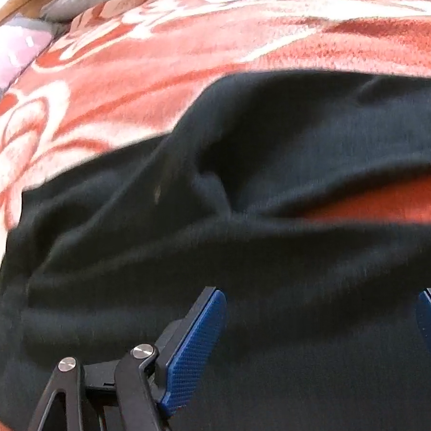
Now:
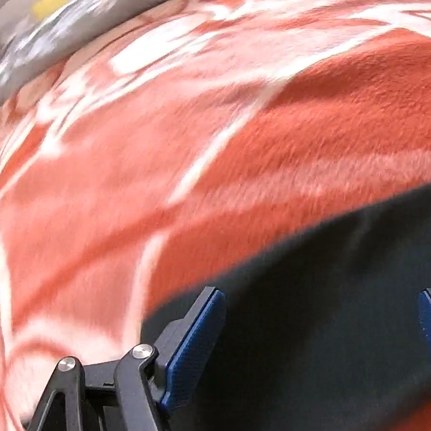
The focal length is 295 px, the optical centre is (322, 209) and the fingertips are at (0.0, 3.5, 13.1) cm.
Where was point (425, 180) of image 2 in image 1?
[424, 77]
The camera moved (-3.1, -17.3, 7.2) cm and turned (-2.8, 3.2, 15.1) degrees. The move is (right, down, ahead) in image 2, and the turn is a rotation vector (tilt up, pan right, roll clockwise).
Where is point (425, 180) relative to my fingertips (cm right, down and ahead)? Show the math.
Same point in image 1: (424, 77)
Lens distortion: too large to triangulate
Estimated depth ≈ 24.6 cm
Right of the camera ≈ 9.1 cm
Down from the camera ≈ -2.6 cm
From the fingertips = (right, down, depth) − fingertips = (9.1, -2.6, 24.6) − (0.0, 3.5, 13.1) = (9.1, -6.1, 11.5) cm
If I closed now, would that point be between the fingertips? no
